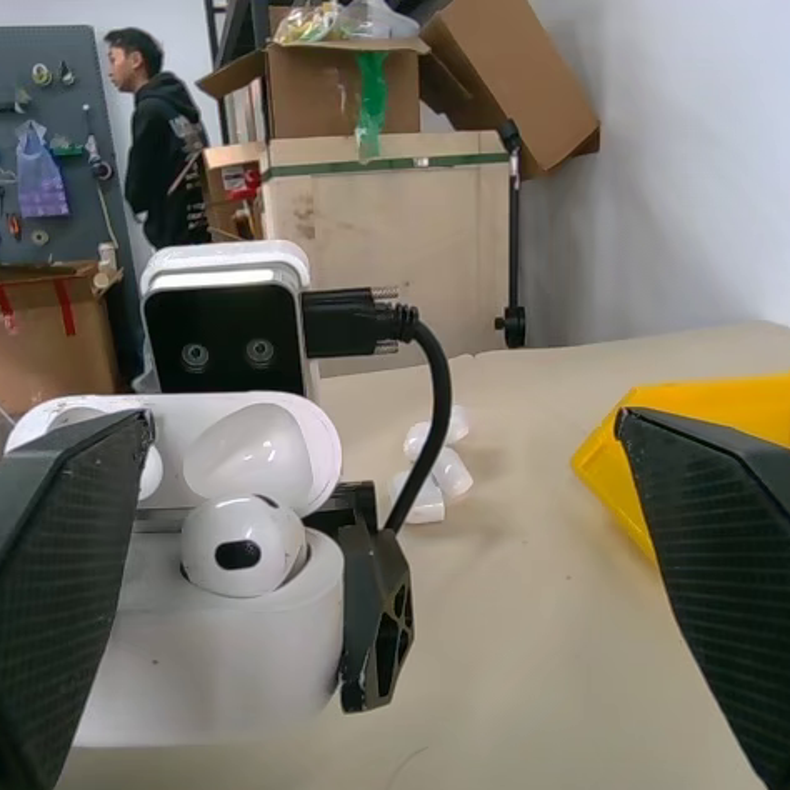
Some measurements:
the earbud @ x=240, y=542 breadth (cm):
2.2
